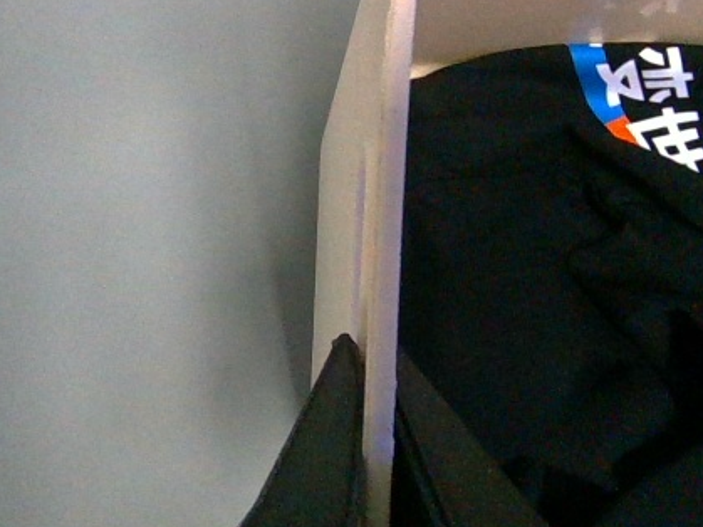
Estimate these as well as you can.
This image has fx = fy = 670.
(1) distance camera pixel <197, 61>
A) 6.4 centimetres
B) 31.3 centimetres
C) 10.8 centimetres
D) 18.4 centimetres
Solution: B)
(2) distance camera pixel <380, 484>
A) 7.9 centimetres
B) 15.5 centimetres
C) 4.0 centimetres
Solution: A)
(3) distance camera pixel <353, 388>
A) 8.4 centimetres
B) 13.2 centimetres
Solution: A)
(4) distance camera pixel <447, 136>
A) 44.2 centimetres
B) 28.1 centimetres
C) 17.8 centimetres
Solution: B)
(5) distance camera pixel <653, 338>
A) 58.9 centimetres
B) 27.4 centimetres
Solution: B)
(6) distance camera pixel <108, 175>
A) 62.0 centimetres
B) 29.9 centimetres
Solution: B)
